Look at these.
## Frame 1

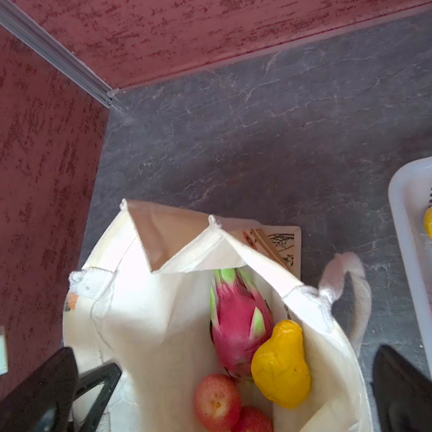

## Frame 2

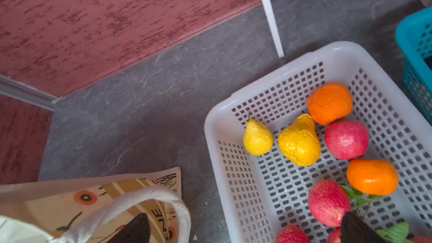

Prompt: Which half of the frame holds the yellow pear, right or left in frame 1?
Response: right

